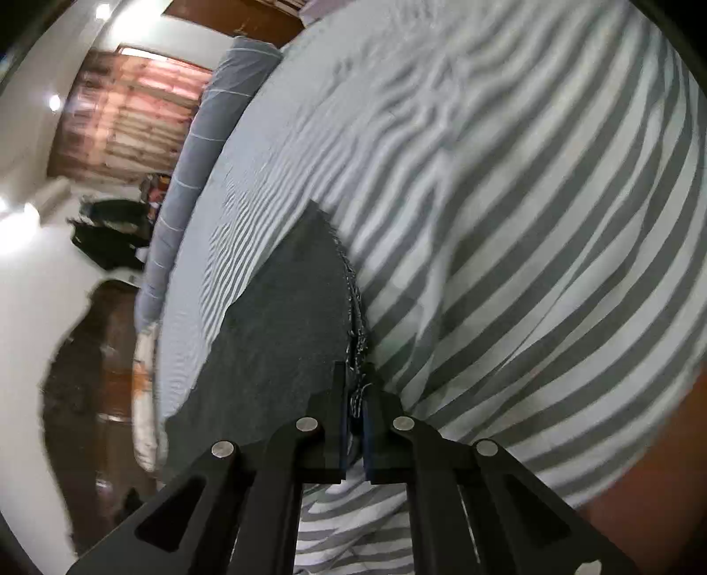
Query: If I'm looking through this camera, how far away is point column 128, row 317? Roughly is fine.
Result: 55 in
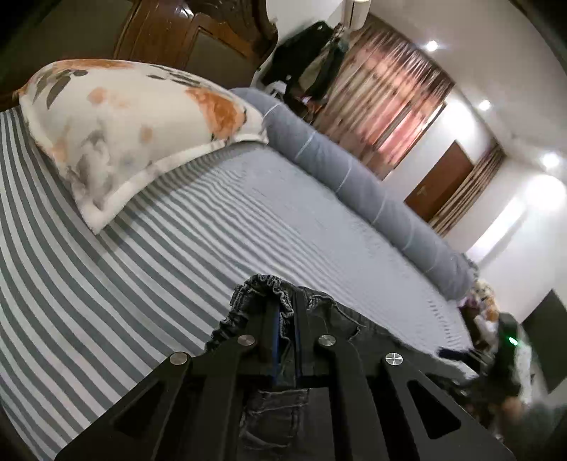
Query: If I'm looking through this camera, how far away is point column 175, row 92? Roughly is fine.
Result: 9 in
